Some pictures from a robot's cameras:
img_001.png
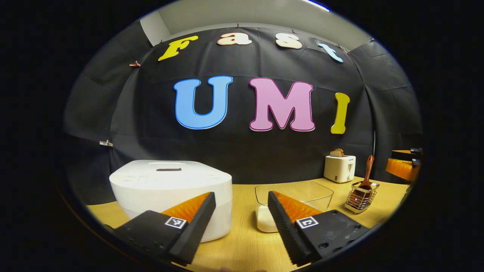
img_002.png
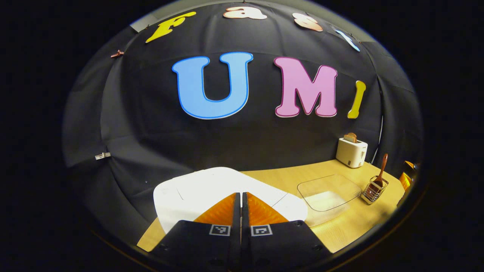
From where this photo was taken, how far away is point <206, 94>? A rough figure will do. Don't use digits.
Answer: forty-four centimetres
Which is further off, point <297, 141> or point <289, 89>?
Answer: point <297, 141>
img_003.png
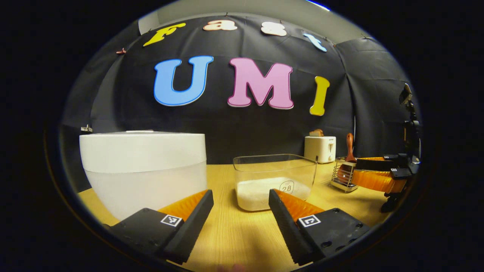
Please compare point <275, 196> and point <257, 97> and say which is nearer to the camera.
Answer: point <275, 196>
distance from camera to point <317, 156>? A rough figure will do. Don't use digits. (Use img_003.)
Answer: sixty centimetres
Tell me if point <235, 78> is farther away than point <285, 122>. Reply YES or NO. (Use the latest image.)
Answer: NO
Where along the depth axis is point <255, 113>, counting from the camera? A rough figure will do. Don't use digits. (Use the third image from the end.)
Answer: fifty-eight centimetres
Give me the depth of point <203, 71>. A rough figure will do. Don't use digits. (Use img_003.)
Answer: fifty-one centimetres
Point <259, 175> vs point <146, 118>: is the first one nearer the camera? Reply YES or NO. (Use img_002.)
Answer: NO
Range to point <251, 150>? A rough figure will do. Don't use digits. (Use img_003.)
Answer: sixty-four centimetres
